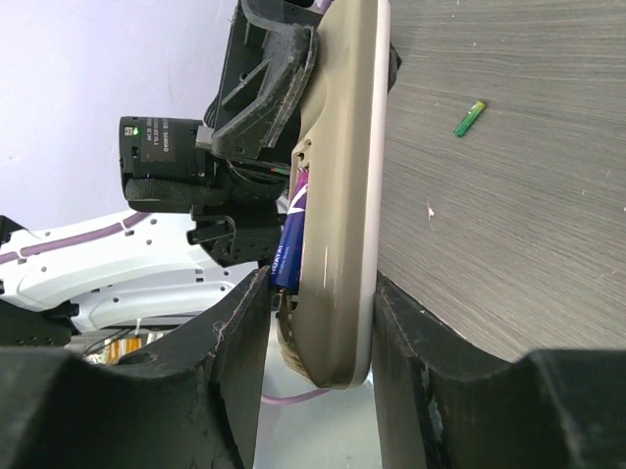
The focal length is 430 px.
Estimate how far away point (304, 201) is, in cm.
14.2
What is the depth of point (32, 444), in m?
0.032
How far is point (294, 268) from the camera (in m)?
0.137
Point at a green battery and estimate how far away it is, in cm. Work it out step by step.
Location: (480, 105)
Endpoints: (456, 135), (483, 102)
Apparent size = sqrt((483 - 456)**2 + (135 - 102)**2) = 43 px
True size ~ 4.2 cm
Distance = focal length * true size / apparent size = 430 * 4.2 / 43 = 42.0 cm
